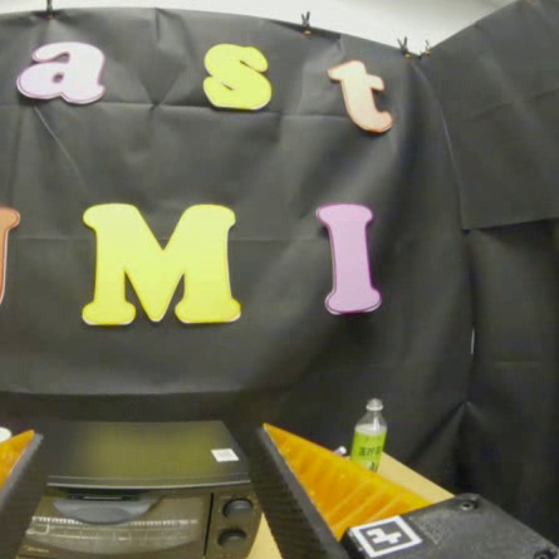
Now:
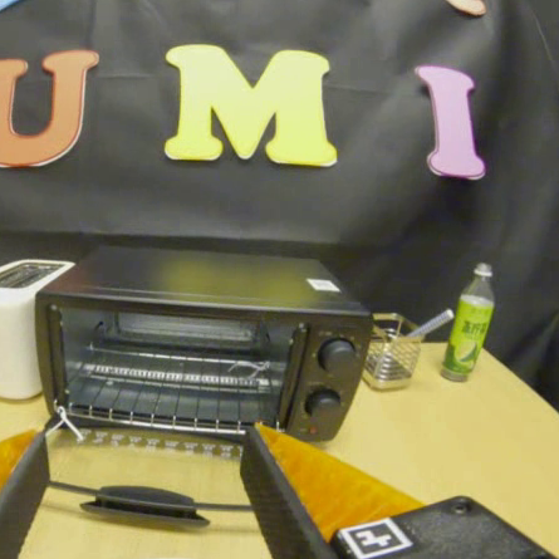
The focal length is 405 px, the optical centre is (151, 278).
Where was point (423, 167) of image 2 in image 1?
[322, 308]
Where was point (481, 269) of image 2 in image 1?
[372, 404]
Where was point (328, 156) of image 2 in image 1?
[232, 312]
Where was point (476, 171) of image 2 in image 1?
[372, 303]
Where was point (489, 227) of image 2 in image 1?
[387, 347]
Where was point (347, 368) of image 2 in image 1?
[248, 525]
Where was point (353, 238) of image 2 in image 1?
[257, 382]
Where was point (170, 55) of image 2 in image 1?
[86, 216]
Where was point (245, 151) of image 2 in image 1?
[156, 314]
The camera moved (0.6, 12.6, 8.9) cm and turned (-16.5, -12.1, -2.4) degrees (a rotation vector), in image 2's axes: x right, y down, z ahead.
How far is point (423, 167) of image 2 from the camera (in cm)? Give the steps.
Same point in image 1: (322, 308)
Lens distortion: too large to triangulate
Estimated depth ≈ 66.4 cm
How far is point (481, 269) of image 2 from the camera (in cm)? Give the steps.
Same point in image 1: (372, 404)
Lens distortion: too large to triangulate
Estimated depth ≈ 44.8 cm
